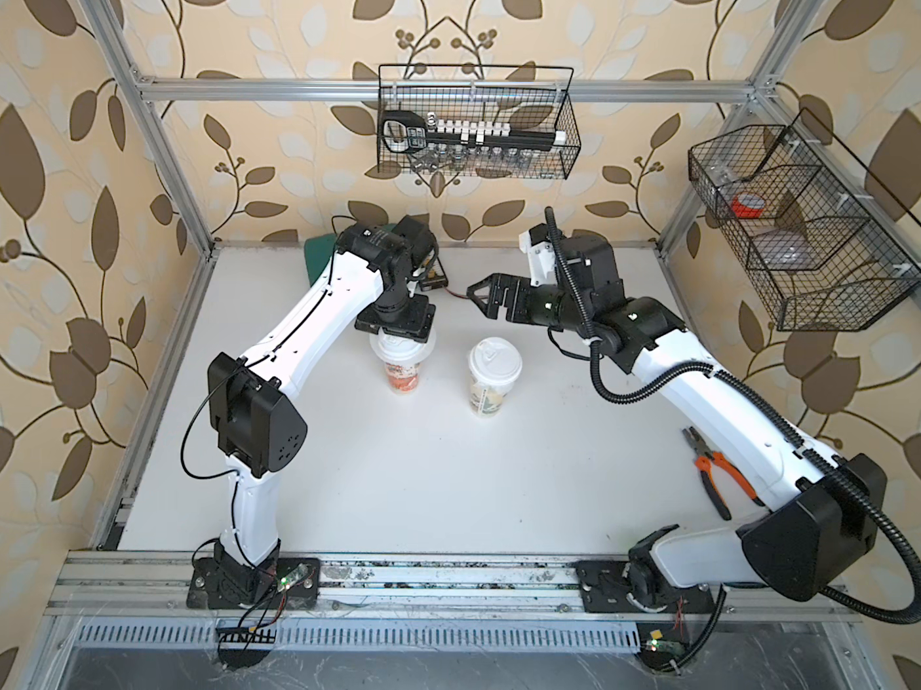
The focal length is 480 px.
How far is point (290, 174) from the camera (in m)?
1.115
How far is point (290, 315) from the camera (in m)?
0.538
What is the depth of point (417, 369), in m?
0.894
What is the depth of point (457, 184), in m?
1.136
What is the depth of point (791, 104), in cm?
87.4
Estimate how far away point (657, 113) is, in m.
0.999
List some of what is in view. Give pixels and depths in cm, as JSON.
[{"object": "clear plastic lid", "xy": [402, 456], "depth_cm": 88.4}, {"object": "black handled scissors", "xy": [410, 119], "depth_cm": 81.5}, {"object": "red object in basket", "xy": [744, 205], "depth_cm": 82.7}]
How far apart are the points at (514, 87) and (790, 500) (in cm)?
77.2
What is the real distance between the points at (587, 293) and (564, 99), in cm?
52.0
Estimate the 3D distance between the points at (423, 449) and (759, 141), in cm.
88.9
